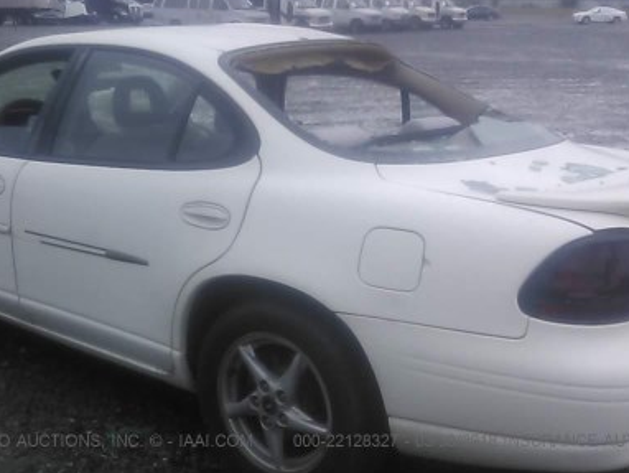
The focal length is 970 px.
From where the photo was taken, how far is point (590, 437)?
257cm

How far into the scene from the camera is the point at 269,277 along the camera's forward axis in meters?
2.92

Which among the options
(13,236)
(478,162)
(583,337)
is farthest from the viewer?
(13,236)

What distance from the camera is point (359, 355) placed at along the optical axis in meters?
2.79

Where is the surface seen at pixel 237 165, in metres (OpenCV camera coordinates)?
(-0.25, -0.23, 3.16)

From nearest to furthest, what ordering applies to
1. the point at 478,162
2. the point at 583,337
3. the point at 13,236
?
1. the point at 583,337
2. the point at 478,162
3. the point at 13,236

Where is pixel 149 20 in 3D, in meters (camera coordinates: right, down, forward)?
(-5.52, -7.18, 32.12)

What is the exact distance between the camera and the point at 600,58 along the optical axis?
24.9 meters

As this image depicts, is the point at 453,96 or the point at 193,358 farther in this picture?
the point at 453,96

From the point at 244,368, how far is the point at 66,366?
133cm

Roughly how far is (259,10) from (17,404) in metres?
27.9

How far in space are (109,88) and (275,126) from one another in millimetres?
877

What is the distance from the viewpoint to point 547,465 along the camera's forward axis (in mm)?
2664

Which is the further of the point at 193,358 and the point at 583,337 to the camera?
the point at 193,358

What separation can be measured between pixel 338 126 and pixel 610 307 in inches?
46.9

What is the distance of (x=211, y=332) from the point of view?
312 cm

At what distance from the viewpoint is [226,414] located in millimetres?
3195

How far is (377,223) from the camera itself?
2.77 m

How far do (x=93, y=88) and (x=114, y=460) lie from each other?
1.41 meters

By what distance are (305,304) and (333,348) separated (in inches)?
6.4

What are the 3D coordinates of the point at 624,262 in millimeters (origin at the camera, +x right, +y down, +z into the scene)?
(839, 72, 2649)

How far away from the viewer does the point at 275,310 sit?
9.60ft

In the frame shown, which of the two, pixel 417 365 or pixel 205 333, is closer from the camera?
pixel 417 365
